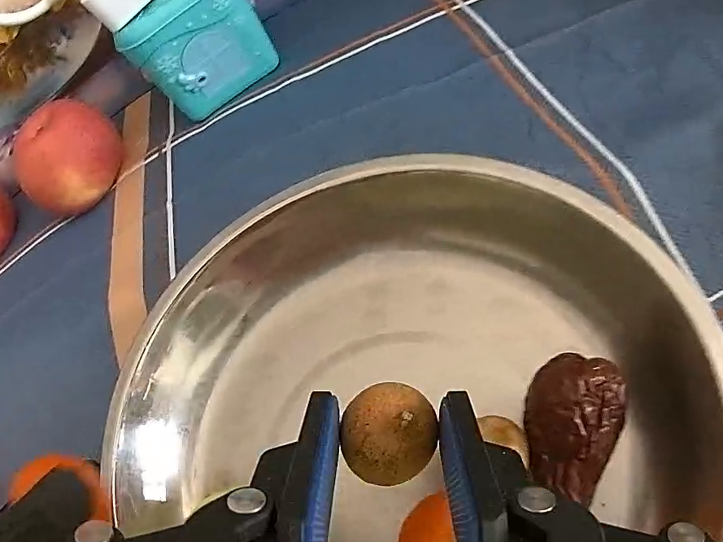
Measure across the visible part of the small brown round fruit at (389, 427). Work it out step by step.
Physical size ≈ 2.7 cm
Edge pixels: (389, 382), (389, 485)
Size in pixels = 485 − 382 = 103 px
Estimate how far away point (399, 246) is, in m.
0.199
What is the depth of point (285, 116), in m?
0.261
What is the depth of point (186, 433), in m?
0.194
